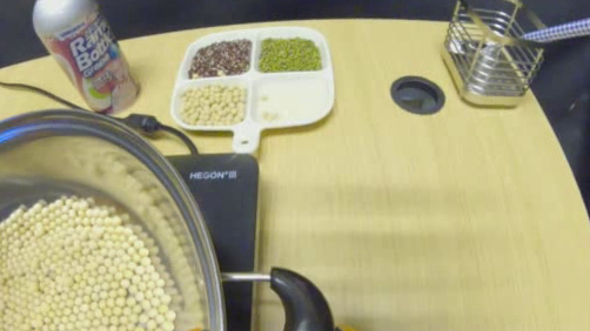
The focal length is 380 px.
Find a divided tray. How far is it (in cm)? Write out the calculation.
Pixel: (250, 80)
Edge pixels: (171, 98), (334, 81)
Apparent size = √((334 − 171)² + (98 − 81)²) = 164 px
Real size ≈ 16.1 cm
Distance from the camera = focal length × real size / apparent size = 380 × 16.1 / 164 = 37.3 cm
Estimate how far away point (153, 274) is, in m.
0.209
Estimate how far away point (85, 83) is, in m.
0.333
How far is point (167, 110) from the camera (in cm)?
36.9
